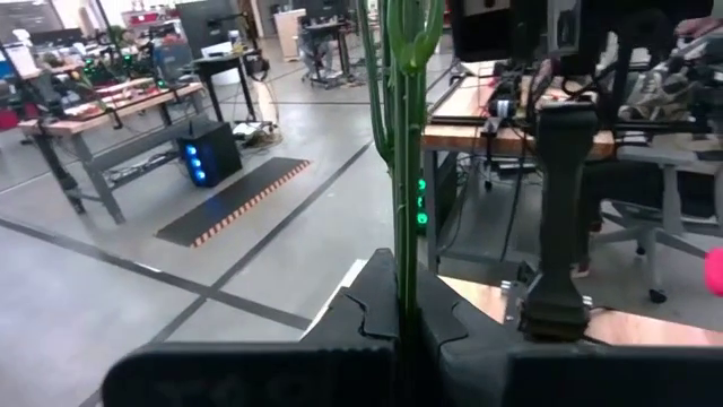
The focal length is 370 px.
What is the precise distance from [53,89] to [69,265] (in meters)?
1.44

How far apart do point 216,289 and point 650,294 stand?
2.33m

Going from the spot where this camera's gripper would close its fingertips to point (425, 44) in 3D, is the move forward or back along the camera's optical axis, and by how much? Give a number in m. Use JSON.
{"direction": "back", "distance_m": 0.040}

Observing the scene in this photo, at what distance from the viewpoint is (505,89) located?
1.42m

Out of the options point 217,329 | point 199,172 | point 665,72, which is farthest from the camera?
point 199,172

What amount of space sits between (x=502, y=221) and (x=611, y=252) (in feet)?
1.98

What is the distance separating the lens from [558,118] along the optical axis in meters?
0.49

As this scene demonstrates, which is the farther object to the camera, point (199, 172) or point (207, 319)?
point (199, 172)

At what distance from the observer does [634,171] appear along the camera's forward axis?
151.4cm

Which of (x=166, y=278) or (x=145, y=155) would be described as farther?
(x=145, y=155)

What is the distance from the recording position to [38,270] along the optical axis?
105.99 inches

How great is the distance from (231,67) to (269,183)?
5.166 ft

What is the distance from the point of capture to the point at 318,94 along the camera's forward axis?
603.7cm

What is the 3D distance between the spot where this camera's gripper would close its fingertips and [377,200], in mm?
2812

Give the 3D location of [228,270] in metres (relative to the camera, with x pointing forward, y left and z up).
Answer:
(2.382, 0.883, -0.419)

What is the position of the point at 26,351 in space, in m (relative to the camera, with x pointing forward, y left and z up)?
(2.001, 1.864, -0.798)

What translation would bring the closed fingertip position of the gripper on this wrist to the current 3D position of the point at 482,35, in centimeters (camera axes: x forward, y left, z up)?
(10.4, -6.0, 11.9)

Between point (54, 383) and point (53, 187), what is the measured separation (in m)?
3.23

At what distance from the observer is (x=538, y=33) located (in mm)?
185

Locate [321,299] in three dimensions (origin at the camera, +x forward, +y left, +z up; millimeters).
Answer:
(2045, 238, -517)

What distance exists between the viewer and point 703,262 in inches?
72.92

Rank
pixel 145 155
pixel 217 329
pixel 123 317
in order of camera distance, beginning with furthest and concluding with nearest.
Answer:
pixel 145 155 > pixel 123 317 > pixel 217 329

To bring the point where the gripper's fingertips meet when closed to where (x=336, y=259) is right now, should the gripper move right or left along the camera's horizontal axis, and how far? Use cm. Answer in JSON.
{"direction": "left", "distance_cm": 18.8}

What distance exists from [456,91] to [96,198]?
322.2 centimetres

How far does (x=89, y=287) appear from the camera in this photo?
243.1cm

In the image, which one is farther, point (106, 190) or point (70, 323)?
point (106, 190)

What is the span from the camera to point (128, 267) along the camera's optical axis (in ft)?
8.46
